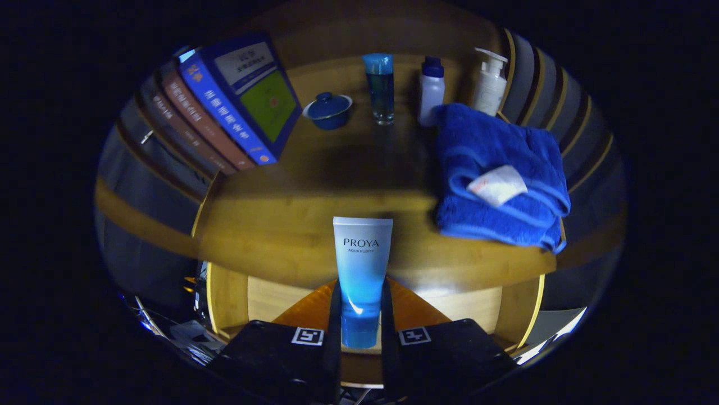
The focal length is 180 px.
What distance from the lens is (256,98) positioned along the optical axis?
18.2 cm

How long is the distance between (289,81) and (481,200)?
1.244ft

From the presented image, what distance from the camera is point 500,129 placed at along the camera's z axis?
142mm

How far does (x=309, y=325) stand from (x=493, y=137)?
0.746 feet

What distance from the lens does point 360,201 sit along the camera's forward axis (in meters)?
0.215

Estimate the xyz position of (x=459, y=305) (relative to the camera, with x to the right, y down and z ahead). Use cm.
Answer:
(14.7, 16.7, 21.7)

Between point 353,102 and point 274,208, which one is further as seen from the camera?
point 353,102

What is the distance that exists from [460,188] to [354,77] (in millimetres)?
284

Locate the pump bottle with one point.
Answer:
[490,82]

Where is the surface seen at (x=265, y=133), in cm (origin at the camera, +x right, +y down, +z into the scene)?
(-14.8, -13.2, 22.7)

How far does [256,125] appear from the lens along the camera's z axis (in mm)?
202

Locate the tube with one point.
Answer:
(363, 264)

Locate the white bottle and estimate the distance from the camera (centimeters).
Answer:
[431,90], 17.1 centimeters

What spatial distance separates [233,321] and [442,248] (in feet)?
1.226

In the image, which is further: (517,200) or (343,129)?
(343,129)

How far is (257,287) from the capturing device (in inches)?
10.70

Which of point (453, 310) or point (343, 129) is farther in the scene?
point (343, 129)

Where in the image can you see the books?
(224, 107)

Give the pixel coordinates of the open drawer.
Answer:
(269, 297)

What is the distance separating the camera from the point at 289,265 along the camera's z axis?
191mm

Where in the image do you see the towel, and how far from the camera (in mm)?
(494, 169), 130 mm

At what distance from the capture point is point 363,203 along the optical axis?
214 mm

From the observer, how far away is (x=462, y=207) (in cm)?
14.3
